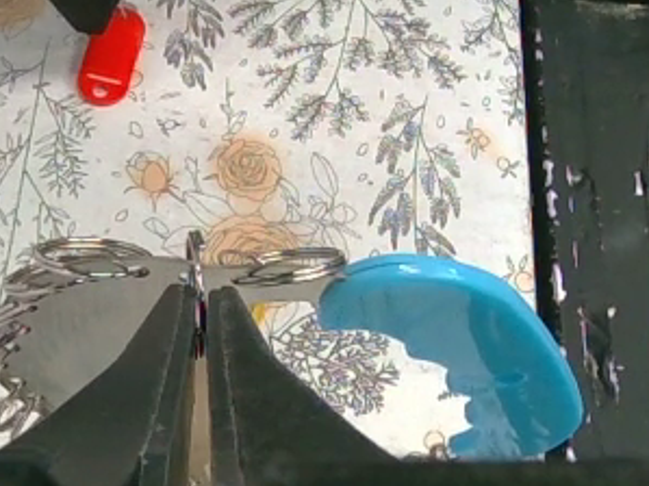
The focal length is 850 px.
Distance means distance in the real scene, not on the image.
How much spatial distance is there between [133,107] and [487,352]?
0.200 metres

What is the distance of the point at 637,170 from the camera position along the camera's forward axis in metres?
0.360

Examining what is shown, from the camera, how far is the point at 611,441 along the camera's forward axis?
30.9cm

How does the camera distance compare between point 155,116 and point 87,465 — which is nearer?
point 87,465

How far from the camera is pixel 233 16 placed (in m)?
0.367

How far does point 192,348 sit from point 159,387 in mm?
23

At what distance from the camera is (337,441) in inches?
3.29

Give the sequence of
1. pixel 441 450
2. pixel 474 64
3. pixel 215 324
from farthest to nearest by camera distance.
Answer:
pixel 474 64 > pixel 441 450 > pixel 215 324

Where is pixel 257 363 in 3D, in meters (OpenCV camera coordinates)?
(-0.009, 0.015, 0.107)

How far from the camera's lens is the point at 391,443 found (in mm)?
298

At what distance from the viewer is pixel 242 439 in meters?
0.083

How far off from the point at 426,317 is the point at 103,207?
0.174m

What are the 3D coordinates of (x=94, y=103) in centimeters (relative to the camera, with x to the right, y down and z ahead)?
(-9.4, -5.7, 33.6)

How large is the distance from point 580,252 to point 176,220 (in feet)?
0.513

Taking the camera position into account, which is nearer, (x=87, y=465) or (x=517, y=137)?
(x=87, y=465)

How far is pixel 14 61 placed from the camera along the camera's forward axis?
0.341 meters

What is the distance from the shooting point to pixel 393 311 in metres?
0.180
